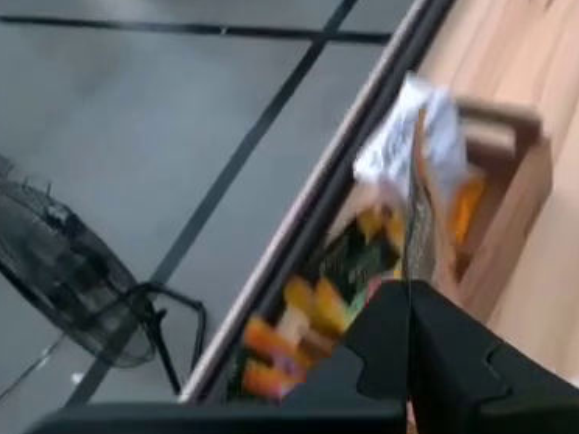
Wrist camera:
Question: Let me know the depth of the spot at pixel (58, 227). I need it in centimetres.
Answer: 118.3 cm

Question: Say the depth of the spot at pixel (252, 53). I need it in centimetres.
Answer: 209.5 cm

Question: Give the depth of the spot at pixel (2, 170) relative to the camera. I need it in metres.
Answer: 2.368 m

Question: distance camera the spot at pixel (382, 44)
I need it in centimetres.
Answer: 177.8 cm

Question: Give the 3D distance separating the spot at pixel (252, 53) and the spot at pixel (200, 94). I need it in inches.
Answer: 10.7 in

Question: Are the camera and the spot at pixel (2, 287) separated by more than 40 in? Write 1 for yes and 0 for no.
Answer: 1

